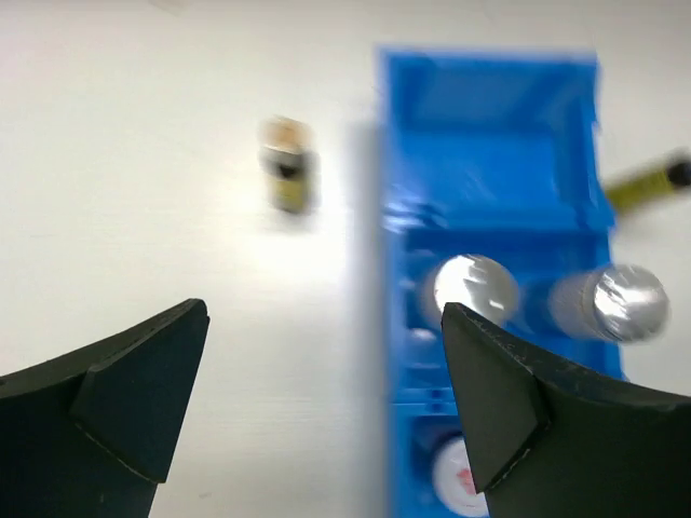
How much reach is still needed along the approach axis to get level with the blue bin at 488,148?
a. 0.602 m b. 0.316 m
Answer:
b.
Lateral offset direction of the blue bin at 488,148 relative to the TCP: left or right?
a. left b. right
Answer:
b.
